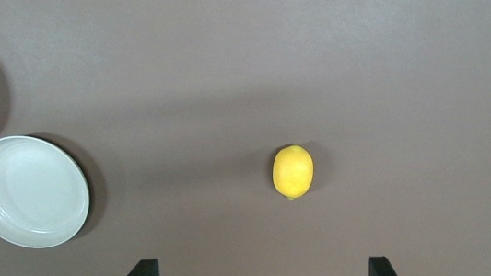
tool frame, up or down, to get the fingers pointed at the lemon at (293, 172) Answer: Down
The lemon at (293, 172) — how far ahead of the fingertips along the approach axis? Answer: Approximately 37.3 centimeters
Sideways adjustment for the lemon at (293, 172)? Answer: Right: 2.1 centimeters
